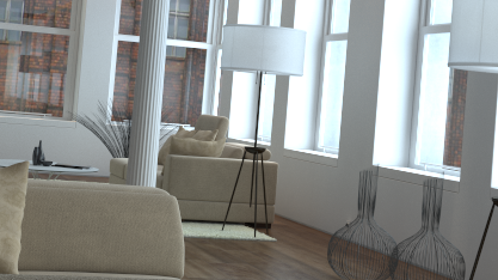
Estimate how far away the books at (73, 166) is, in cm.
929.5
